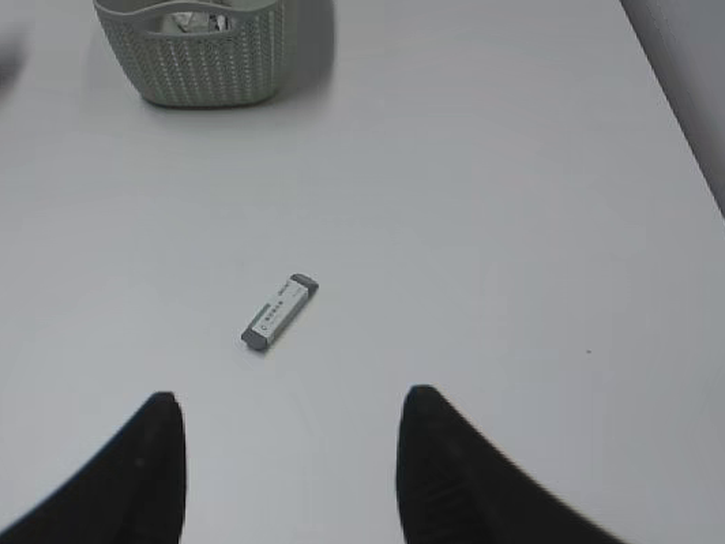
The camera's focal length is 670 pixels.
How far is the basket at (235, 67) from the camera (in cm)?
49.8
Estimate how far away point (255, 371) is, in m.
0.398
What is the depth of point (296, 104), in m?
0.536
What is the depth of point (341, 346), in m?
0.404
